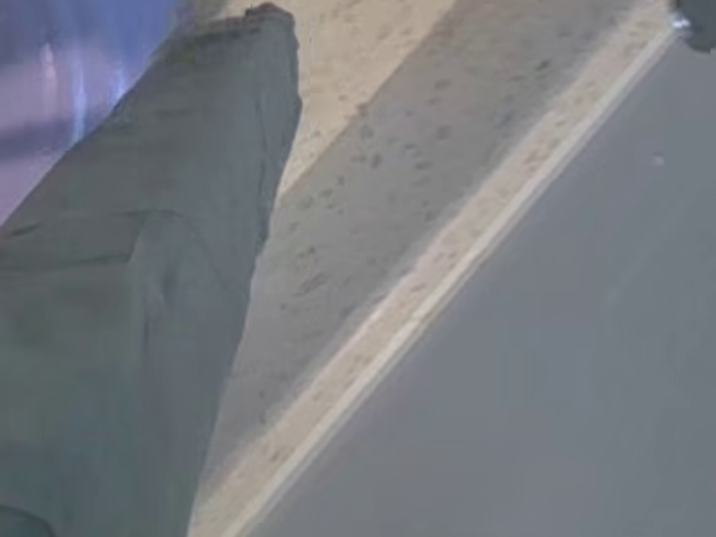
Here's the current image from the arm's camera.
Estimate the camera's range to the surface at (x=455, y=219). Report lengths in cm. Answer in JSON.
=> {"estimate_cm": 28.0}
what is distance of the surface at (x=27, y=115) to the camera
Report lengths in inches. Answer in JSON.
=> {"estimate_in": 8.6}
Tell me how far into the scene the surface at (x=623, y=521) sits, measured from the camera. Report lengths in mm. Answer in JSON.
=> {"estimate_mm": 257}
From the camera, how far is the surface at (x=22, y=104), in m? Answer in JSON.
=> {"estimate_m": 0.215}
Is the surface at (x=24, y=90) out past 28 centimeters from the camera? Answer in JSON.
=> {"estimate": false}
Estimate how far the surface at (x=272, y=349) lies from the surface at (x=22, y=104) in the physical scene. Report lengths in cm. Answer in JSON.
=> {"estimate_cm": 10.1}
